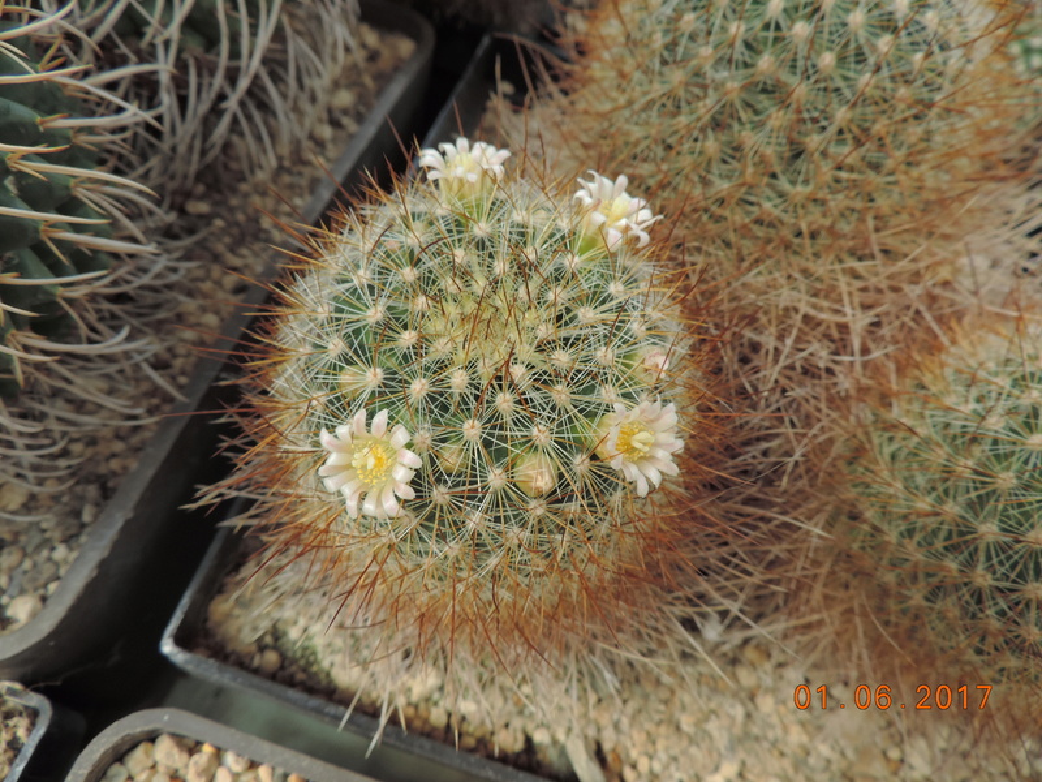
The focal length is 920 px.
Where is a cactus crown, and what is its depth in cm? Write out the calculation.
Position in the image: (476, 390)
Endpoints: (421, 617), (530, 183)
Span in the image = √((530 - 421)² + (617 - 183)²) = 447 px
Actual span ≈ 6.6 cm
Distance from the camera = focal length × actual span / span in the image = 920 × 6.6 / 447 = 13.6 cm
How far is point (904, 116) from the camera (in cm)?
16.3
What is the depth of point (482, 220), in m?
0.14
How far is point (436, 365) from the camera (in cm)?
13.2
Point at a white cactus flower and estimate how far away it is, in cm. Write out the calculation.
Position in the image: (369, 465)
Endpoints: (351, 420), (392, 515)
Span in the image = √((392 - 351)² + (515 - 420)²) = 103 px
Actual span ≈ 1.4 cm
Distance from the camera = focal length × actual span / span in the image = 920 × 1.4 / 103 = 12.5 cm
